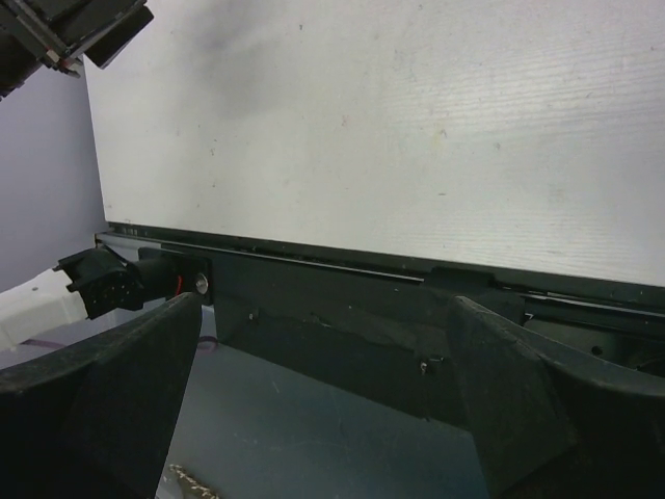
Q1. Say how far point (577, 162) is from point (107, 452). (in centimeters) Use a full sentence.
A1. The Euclidean distance from point (577, 162) to point (107, 452) measures 30.5 cm.

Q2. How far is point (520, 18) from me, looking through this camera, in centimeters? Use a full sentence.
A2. The scene depth at point (520, 18) is 28.3 cm.

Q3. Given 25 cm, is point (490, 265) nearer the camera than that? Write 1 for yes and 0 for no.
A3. 0

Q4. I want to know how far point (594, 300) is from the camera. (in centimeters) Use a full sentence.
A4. The camera sees point (594, 300) at a depth of 28.9 cm.

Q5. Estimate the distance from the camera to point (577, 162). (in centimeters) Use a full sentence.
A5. The scene depth at point (577, 162) is 27.6 cm.

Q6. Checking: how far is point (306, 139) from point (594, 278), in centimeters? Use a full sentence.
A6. From point (306, 139) to point (594, 278) it is 28.8 cm.

